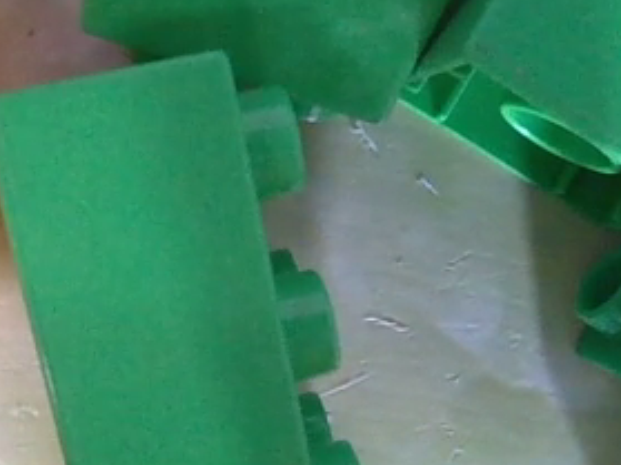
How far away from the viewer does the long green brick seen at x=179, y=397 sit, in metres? Approximately 0.068 m.
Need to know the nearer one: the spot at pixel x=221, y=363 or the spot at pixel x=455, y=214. The spot at pixel x=221, y=363.
